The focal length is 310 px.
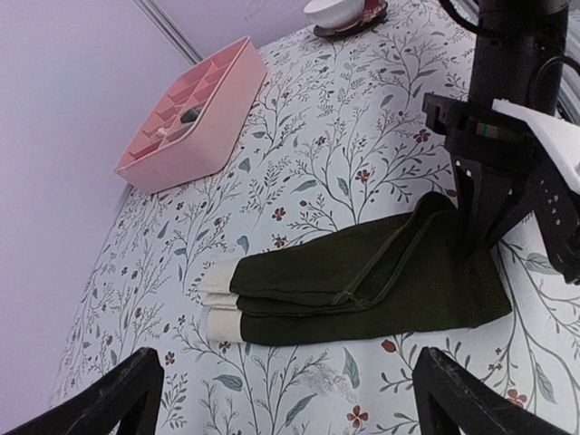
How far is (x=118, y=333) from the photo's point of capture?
365mm

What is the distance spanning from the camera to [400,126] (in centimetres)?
30.5

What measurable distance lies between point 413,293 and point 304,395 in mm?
110

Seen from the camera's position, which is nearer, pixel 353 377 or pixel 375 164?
pixel 353 377

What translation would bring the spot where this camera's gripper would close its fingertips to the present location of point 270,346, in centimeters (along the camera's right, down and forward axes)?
(-1.4, 6.0, 14.9)

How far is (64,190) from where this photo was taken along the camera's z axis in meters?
0.494

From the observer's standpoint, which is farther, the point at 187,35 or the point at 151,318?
the point at 187,35

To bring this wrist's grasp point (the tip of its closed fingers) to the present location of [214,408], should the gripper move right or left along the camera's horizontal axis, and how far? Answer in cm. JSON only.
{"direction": "left", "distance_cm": 6.5}

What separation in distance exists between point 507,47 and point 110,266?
0.593 meters

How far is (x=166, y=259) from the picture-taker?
0.394 m

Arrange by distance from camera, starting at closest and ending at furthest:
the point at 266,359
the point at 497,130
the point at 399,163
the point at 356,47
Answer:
1. the point at 497,130
2. the point at 266,359
3. the point at 399,163
4. the point at 356,47

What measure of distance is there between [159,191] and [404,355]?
471 millimetres

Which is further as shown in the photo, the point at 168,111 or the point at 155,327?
the point at 168,111

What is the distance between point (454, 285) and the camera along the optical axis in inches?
7.33

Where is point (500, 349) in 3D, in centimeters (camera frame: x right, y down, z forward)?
(13.5, 8.6, 15.1)

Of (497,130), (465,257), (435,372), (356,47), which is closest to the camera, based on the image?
(435,372)

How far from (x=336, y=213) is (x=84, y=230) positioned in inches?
19.96

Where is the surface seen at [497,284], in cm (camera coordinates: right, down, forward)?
(13.7, 4.6, 16.7)

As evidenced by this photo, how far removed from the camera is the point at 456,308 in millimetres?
178

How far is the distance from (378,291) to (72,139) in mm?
622

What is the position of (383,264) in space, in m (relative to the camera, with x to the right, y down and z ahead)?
(0.072, 0.038, 0.223)

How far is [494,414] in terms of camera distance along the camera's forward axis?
0.050 meters

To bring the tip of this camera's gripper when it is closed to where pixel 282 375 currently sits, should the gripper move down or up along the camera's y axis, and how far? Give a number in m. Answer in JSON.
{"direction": "down", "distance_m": 0.077}

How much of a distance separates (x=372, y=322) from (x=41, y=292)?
551 mm

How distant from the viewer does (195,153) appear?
405 mm

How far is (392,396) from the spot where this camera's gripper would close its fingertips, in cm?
12.6

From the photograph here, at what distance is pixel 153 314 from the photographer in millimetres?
345
